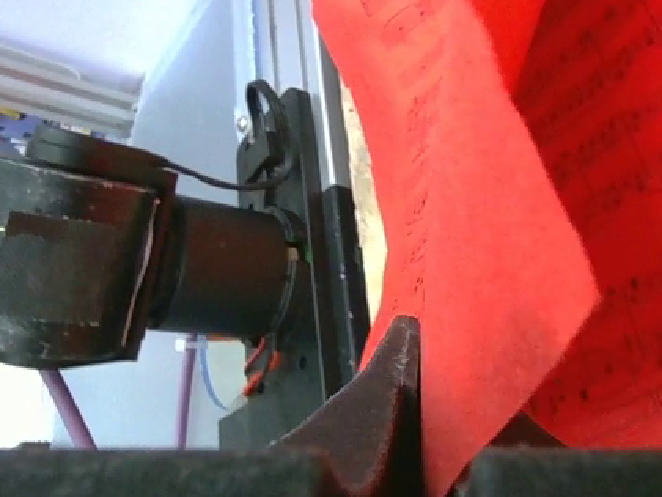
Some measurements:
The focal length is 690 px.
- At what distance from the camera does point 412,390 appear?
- 98 mm.
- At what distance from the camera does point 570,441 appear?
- 192 mm.
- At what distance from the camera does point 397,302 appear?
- 269 mm.
